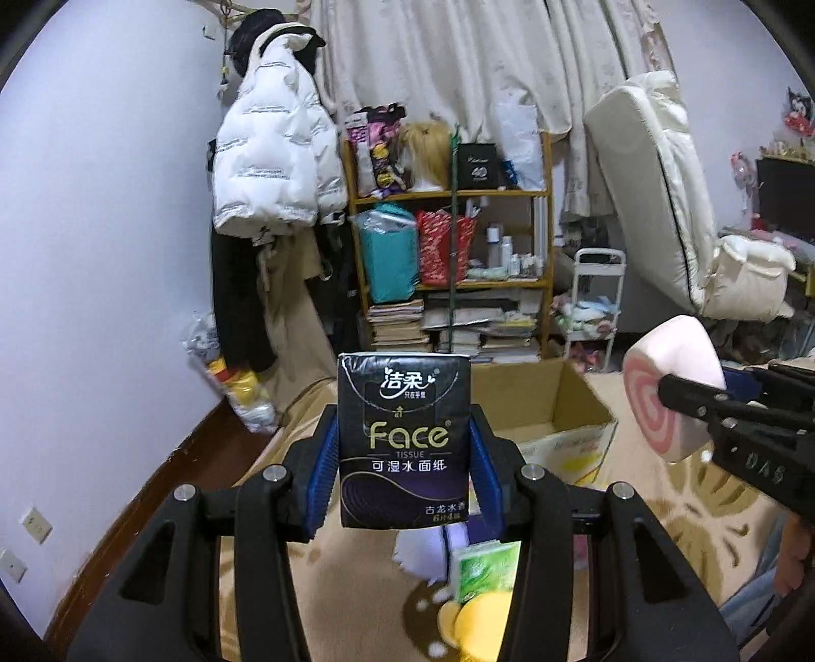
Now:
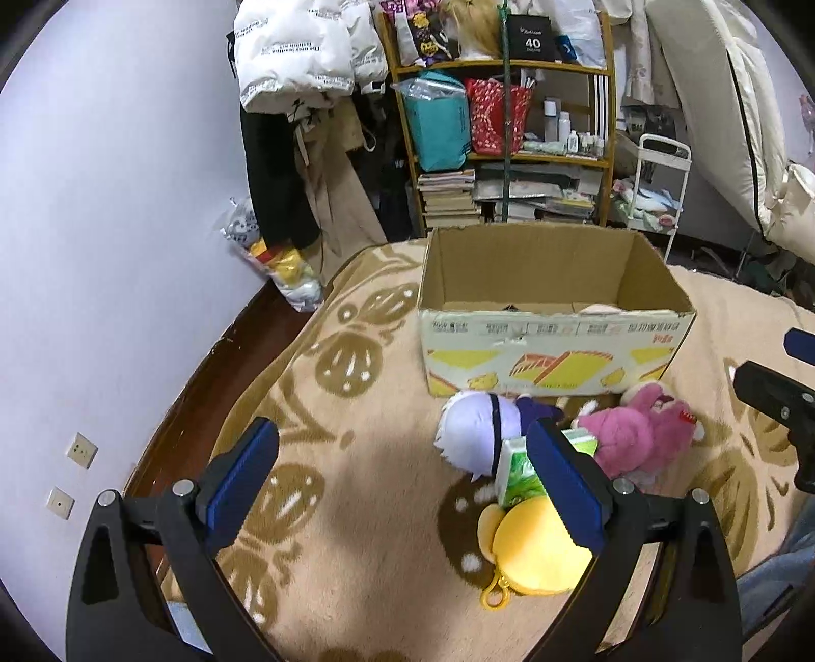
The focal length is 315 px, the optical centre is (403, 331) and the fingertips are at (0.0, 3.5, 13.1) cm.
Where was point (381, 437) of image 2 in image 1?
[345, 553]
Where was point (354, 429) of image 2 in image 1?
[320, 547]
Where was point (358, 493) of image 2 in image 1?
[329, 598]
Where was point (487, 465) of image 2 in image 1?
[440, 571]
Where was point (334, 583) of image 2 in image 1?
out of view
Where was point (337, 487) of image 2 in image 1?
[310, 594]
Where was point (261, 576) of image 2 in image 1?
out of view
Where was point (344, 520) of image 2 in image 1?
[319, 619]
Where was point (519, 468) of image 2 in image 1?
[468, 571]
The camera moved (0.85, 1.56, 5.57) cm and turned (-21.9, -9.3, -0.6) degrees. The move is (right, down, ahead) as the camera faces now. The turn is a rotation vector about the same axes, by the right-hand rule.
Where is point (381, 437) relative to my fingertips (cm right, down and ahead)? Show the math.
Match in image 1: (345, 553)
Lens distortion: too large to triangulate
Estimated depth: about 29.3 cm
Right of the camera: about -2.2 cm
Down from the camera: about 10.3 cm
Offset = (right, down, depth) - fingertips = (-2.2, 10.3, 29.3) - (0.0, 3.5, 13.1) = (-2.2, 6.8, 16.2) cm
Would closing now pinch that exact spot? no
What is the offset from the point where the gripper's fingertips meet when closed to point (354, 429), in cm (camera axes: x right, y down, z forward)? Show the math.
Match in image 1: (320, 547)
Lens distortion: too large to triangulate
Estimated depth: about 31.0 cm
Right of the camera: about -5.0 cm
Down from the camera: about 10.0 cm
Offset = (right, down, depth) - fingertips = (-5.0, 10.0, 31.0) - (0.0, 3.5, 13.1) = (-5.0, 6.5, 17.9) cm
Would closing now pinch that exact spot? no
